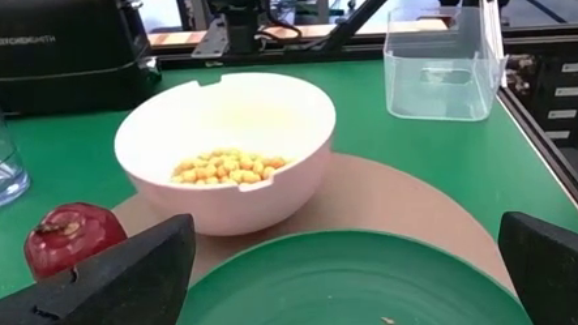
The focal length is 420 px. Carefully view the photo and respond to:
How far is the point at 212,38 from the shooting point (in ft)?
2.447

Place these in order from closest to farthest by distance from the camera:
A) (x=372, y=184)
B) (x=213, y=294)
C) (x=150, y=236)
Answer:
(x=150, y=236), (x=213, y=294), (x=372, y=184)

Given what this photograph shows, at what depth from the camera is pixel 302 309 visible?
0.970ft

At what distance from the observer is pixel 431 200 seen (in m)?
0.395

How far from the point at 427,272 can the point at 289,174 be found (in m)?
0.120

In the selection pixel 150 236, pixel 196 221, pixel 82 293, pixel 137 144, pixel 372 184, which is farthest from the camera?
pixel 372 184

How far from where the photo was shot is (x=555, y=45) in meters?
0.644

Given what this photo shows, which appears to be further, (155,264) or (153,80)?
(153,80)

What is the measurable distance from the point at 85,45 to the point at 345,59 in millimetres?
374

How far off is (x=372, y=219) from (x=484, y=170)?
5.54 inches

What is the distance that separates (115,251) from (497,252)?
1.082 ft

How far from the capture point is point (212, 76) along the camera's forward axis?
67.2cm

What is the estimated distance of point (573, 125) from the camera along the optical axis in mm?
706

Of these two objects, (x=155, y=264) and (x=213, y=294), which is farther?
(x=213, y=294)

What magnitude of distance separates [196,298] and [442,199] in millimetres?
240

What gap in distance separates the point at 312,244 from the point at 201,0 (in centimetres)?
183.5

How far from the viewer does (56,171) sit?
0.490 m

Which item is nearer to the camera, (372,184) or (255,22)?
(372,184)

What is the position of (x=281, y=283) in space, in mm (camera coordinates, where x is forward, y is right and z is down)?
(308, -5, 88)

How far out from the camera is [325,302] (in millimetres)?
299

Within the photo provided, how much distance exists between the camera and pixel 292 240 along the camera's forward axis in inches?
12.52

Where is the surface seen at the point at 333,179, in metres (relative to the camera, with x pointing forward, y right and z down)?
(0.433, 0.046, 0.017)

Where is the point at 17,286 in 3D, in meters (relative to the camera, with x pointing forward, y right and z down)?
(0.358, -0.224, 0.103)
